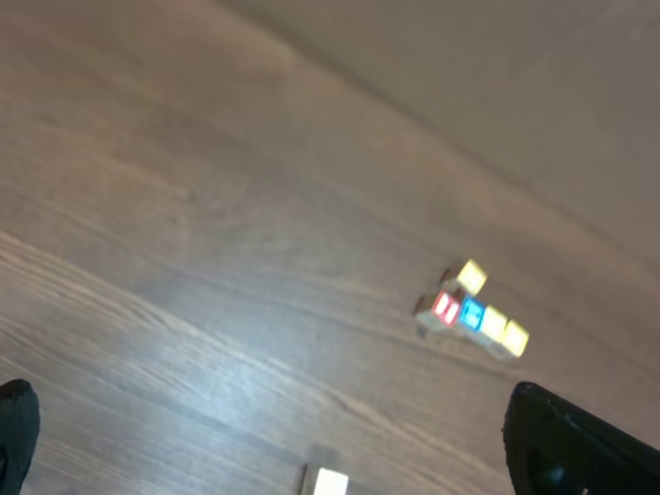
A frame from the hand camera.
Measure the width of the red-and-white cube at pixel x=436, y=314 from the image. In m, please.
0.043 m

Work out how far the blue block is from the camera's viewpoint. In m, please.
0.500 m

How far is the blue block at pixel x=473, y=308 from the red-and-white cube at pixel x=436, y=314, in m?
0.051 m

